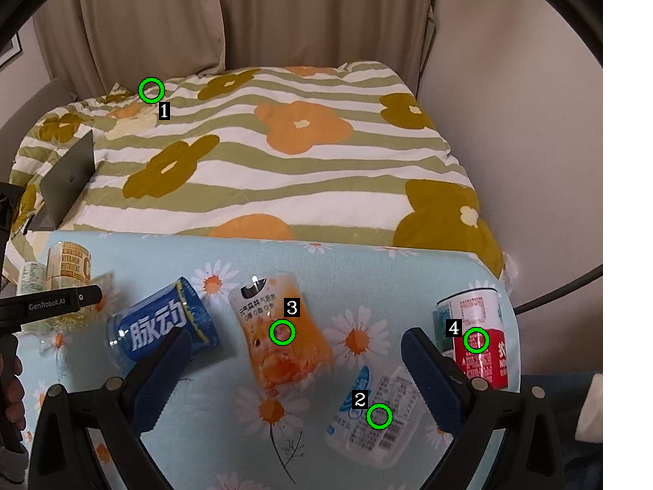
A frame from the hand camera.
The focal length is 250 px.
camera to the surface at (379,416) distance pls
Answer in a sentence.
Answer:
It's roughly 12.5 cm from the lens.
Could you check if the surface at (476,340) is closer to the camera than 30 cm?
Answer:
Yes.
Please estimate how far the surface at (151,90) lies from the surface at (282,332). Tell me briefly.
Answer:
Around 134.4 cm.
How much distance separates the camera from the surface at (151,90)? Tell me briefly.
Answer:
89.7 cm from the camera.
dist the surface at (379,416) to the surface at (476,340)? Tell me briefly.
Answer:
10.0 cm
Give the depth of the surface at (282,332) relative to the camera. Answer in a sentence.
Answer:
Its depth is about 15.7 cm.
